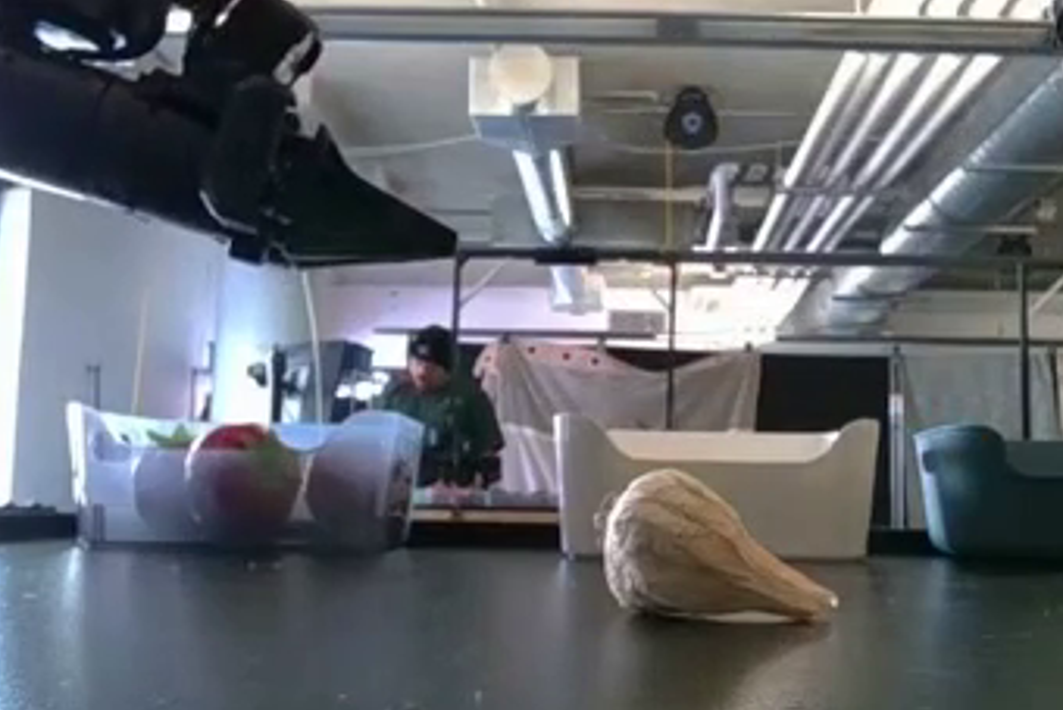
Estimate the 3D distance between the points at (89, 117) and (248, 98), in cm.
9.6
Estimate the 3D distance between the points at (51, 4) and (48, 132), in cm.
5.8
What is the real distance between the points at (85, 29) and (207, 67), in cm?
5.5
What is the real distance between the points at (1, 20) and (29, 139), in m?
0.06
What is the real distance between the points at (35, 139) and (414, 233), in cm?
15.7
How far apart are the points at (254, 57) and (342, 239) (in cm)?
8.5
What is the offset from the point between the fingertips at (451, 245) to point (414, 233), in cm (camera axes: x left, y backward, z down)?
1.4, 1.8, -0.3
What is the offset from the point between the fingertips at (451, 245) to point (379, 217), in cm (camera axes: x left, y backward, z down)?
2.8, 2.7, -0.9
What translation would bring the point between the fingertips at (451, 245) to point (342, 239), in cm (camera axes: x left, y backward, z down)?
4.3, 3.5, 0.3
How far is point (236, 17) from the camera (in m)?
0.44
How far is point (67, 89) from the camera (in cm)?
42.3
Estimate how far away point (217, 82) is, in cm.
43.7
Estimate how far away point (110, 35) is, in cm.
45.0
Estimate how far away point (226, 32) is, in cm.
43.8
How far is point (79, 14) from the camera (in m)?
0.43
